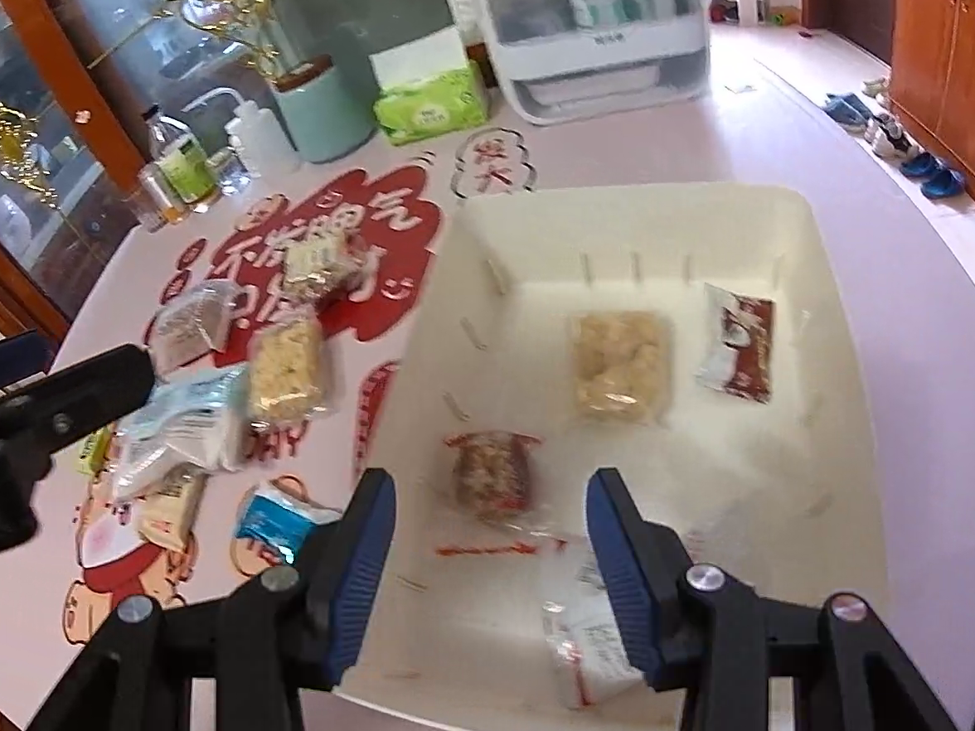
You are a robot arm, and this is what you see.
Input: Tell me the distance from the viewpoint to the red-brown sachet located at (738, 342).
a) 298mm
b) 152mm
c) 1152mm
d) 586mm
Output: a
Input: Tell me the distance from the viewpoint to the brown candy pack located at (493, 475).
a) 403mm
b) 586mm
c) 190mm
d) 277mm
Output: d
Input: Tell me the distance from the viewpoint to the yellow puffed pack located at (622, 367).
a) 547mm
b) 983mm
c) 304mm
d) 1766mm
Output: c
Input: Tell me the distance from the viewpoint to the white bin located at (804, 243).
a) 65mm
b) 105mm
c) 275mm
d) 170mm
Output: c
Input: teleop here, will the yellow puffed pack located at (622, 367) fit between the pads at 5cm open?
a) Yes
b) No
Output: b
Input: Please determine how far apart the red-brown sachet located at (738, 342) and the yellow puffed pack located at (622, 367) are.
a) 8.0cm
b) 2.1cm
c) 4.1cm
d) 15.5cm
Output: a
